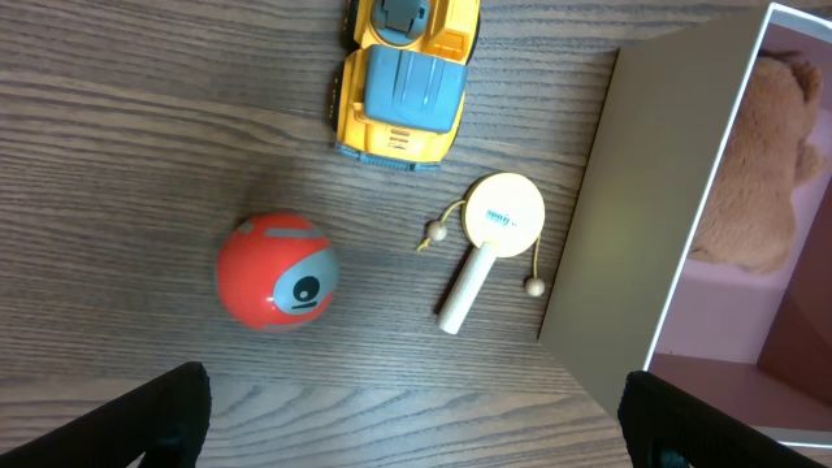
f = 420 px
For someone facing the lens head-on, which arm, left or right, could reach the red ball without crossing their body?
right

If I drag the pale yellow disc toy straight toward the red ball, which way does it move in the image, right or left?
left

